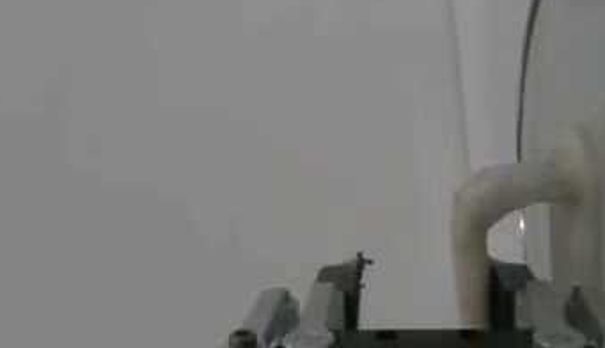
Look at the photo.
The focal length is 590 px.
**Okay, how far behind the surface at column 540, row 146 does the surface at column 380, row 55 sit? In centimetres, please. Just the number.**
19.4

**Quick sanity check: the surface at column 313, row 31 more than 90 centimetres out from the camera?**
no

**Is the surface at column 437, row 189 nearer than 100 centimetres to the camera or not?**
yes

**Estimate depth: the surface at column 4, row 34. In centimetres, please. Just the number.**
51.0

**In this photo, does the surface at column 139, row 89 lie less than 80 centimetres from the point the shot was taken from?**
yes

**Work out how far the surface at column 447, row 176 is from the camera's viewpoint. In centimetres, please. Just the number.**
52.3

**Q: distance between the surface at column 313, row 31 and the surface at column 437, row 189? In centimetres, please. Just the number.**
17.9

